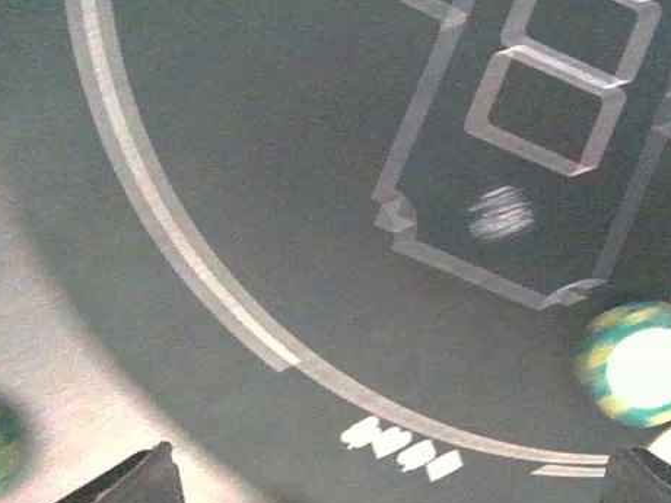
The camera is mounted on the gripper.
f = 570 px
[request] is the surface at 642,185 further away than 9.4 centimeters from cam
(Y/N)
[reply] Y
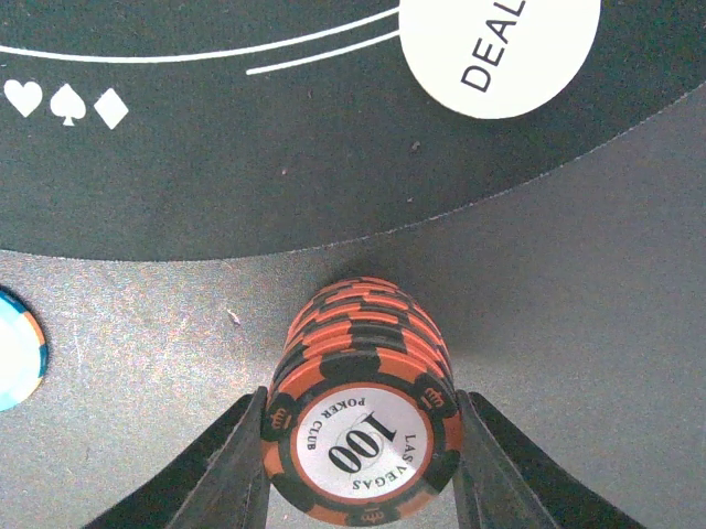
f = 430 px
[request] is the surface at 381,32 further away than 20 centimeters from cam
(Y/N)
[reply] N
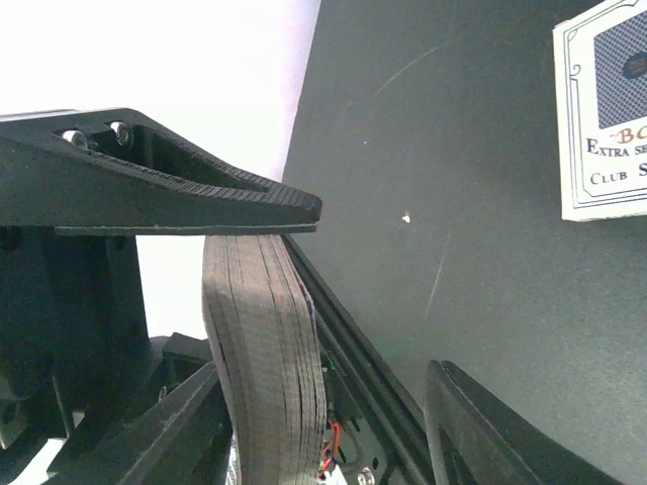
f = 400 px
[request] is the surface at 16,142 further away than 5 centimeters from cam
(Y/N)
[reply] Y
